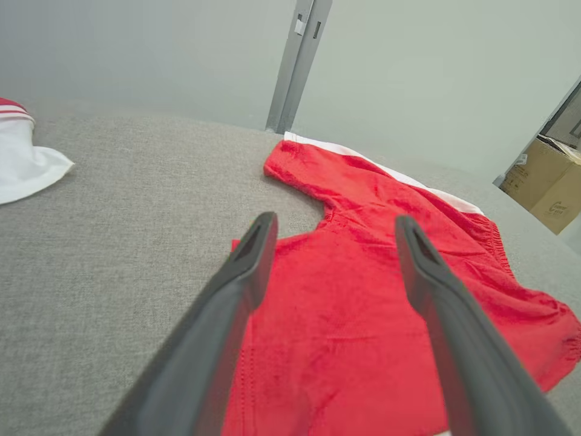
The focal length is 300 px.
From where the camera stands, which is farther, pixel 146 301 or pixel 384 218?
pixel 384 218

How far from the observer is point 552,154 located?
2.727 feet

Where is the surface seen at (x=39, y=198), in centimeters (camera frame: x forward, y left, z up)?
(20.0, 16.0, 1.2)

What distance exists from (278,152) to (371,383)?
24.0 centimetres

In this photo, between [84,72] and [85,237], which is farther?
[84,72]

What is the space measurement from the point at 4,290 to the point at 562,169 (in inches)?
47.64

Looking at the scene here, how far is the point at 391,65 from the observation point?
640 millimetres

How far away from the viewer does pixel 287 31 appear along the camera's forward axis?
0.56 metres

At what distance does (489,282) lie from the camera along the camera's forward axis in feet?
0.79

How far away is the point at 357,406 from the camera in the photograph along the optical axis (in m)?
0.15

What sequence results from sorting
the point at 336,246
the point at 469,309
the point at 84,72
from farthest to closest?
the point at 84,72 > the point at 336,246 > the point at 469,309

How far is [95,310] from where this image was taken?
6.34 inches

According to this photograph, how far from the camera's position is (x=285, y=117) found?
688 mm

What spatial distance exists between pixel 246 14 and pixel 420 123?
1.655 ft

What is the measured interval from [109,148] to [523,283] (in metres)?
0.43

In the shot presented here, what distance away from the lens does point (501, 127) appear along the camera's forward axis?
81.0cm

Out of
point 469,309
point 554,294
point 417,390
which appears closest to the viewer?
point 469,309

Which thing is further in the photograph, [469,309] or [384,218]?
[384,218]

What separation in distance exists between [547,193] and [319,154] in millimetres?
954

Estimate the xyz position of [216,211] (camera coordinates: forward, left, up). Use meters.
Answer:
(0.240, 0.057, 0.006)

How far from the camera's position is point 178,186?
0.816 feet

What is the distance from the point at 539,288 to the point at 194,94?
2.077 ft

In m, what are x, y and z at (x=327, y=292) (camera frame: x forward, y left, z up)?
(0.201, -0.026, -0.051)
